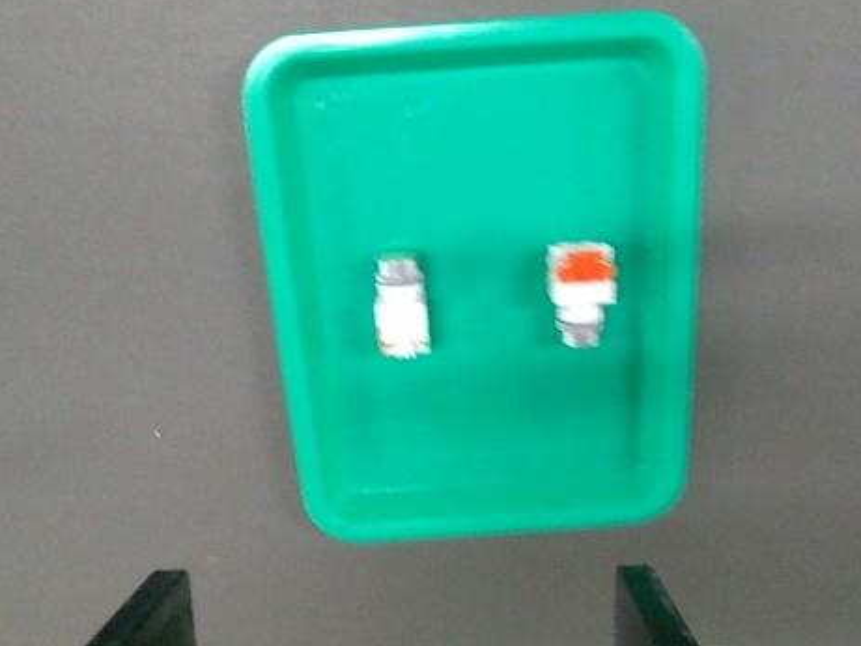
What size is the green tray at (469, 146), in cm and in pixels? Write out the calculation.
Real span ≈ 33.2 cm
Opposite edges: (469, 22), (504, 533)
Apparent span = √((504 − 469)² + (533 − 22)²) = 512 px
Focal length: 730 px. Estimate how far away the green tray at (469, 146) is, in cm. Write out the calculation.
Depth = focal length × real span / apparent span = 730 × 33.2 / 512 = 47.3 cm
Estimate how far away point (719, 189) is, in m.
0.462
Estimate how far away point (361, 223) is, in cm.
46.3
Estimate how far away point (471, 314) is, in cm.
48.5
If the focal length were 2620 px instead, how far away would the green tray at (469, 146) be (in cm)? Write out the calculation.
Depth = focal length × real span / apparent span = 2620 × 33.2 / 512 = 169.9 cm
